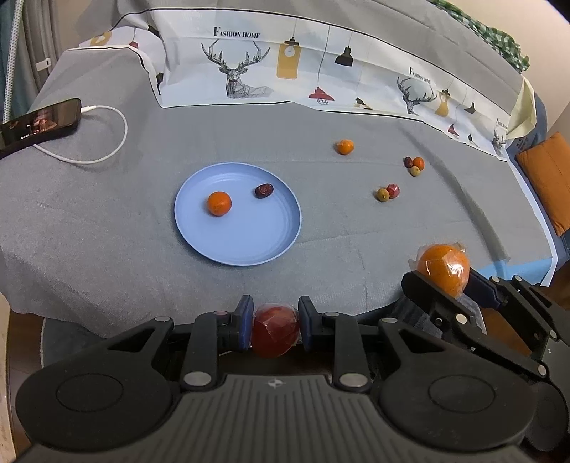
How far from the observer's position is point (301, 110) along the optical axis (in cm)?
62.7

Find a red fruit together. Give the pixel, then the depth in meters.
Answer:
[394,190], 0.520 meters

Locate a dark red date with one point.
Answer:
(263, 190)

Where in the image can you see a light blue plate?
[249,242]

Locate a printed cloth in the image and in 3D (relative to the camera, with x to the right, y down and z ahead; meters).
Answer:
(285, 71), at (0.022, -0.475, 0.653)

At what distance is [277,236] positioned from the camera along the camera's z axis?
16.33 inches

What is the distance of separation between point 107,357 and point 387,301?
16.71 inches

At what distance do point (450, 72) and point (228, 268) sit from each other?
99.1cm

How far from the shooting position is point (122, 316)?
0.239 m

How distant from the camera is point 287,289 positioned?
38.3 centimetres

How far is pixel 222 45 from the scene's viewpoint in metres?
0.558

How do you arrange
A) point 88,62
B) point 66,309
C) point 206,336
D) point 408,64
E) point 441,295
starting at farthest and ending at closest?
point 408,64, point 88,62, point 66,309, point 441,295, point 206,336

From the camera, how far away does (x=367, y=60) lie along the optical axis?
640mm

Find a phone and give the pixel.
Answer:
(39, 123)

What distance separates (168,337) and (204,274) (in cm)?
27.9

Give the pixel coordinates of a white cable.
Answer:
(126,129)

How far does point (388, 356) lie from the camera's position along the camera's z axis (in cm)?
7.7

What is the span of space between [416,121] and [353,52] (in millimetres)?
322

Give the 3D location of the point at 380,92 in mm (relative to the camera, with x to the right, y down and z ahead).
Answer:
(341, -479, 734)

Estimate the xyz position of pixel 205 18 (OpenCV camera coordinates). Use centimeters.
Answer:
(-18.5, -56.3, 48.7)

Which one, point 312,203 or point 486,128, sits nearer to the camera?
point 312,203

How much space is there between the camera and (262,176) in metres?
0.459

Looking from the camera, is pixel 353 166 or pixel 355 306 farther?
pixel 353 166
